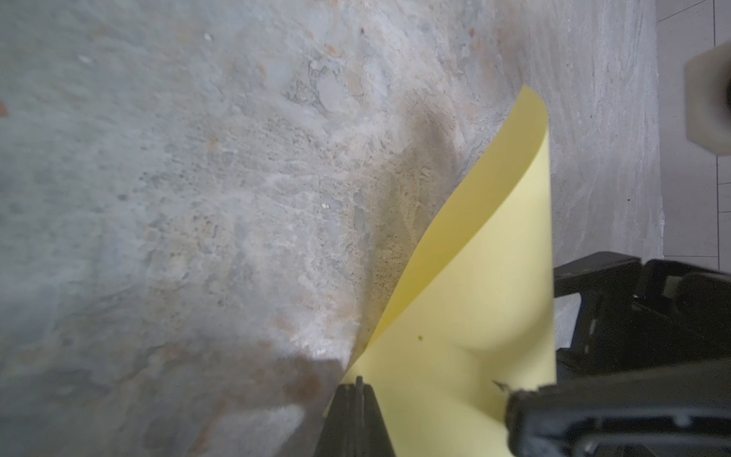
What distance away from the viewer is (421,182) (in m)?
0.114

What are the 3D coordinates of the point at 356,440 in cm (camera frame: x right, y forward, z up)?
(-0.2, 6.6, -4.9)

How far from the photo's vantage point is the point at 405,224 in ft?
0.352

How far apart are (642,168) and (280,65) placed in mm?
427

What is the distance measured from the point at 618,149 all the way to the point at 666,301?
0.213 m

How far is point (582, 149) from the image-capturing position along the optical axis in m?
0.222

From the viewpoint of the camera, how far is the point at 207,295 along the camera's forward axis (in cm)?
6.8

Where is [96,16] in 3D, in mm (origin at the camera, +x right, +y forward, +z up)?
(-58, 58, 43)

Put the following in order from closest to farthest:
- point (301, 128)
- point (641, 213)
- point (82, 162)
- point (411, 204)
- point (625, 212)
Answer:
point (82, 162) < point (301, 128) < point (411, 204) < point (625, 212) < point (641, 213)

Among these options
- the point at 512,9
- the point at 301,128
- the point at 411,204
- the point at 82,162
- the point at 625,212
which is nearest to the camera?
the point at 82,162

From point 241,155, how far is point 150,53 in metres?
0.028

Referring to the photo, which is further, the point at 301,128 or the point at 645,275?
the point at 645,275

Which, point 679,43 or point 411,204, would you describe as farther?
point 679,43

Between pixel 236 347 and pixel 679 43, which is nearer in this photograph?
pixel 236 347

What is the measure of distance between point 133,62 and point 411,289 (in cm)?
9.7

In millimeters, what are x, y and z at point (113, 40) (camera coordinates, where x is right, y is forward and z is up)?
(-56, 60, 39)

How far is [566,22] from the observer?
208 millimetres

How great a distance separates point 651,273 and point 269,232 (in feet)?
0.546

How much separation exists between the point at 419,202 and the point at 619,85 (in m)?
0.310

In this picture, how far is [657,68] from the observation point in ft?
1.268

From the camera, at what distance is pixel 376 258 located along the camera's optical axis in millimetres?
99

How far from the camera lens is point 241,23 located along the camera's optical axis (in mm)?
76

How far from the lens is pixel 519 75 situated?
166 mm
